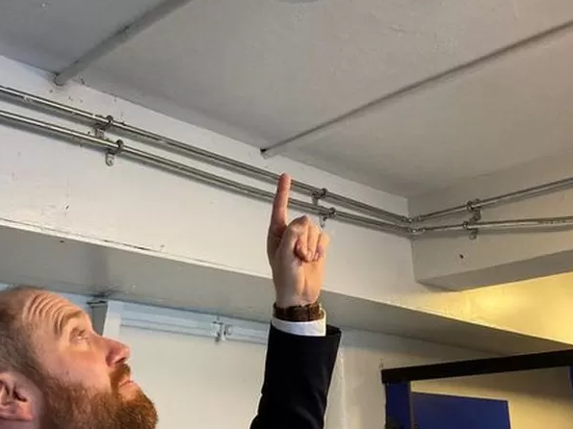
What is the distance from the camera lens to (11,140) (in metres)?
1.30

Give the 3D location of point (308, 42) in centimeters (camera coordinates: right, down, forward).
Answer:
(4, -31, 134)

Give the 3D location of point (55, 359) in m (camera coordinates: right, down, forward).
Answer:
(-0.28, 0.17, 0.89)

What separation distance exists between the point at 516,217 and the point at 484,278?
0.69 ft

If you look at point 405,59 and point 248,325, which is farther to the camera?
point 248,325

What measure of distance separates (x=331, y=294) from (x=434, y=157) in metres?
0.42

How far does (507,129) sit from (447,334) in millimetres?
913

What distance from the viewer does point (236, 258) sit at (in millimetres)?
1620

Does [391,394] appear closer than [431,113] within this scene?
No

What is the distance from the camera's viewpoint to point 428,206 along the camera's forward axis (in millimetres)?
2113

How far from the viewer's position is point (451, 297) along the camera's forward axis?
2.18 metres

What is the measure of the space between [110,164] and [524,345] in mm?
1806

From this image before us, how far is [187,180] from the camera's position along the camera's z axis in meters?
1.58

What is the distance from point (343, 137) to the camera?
1.73 m

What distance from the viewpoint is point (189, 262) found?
1511mm

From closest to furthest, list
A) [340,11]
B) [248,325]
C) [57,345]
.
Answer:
[57,345], [340,11], [248,325]

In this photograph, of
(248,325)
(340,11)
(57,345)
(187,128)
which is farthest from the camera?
(248,325)

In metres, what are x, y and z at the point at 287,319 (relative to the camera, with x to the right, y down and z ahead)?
(0.00, 0.14, 0.97)

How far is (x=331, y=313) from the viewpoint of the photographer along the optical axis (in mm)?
2071

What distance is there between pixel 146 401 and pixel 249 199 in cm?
83

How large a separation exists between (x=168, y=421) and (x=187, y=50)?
0.92 meters

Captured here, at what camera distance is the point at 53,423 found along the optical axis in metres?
0.85

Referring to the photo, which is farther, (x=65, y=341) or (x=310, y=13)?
(x=310, y=13)
